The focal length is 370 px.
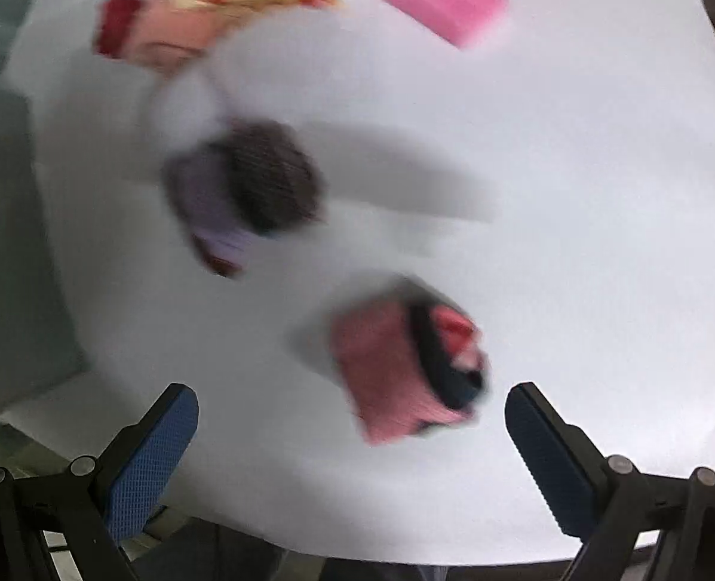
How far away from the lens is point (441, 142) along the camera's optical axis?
0.174 m

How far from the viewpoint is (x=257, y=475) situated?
205 millimetres

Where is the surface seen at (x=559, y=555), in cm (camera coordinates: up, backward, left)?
(-19.7, -18.7, -15.0)

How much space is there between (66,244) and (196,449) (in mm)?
179

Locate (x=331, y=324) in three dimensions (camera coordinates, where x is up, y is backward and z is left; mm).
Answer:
(-18, -189, 13)

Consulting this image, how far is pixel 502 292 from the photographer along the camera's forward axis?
177mm

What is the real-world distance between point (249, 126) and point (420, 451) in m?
0.205

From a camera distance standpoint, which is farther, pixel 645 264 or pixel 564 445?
pixel 645 264

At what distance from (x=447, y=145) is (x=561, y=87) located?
82 mm

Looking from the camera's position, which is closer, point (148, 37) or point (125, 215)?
point (148, 37)

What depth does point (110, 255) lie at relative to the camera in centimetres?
20.5

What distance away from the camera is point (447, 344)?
0.160 meters

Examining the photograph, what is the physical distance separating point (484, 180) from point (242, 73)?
0.496 feet

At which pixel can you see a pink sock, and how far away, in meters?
[408, 371], 0.157 meters

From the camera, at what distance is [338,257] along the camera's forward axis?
0.608ft

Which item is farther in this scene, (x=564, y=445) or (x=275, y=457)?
(x=275, y=457)

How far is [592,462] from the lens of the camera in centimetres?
6.4

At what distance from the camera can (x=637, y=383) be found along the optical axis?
0.173 meters
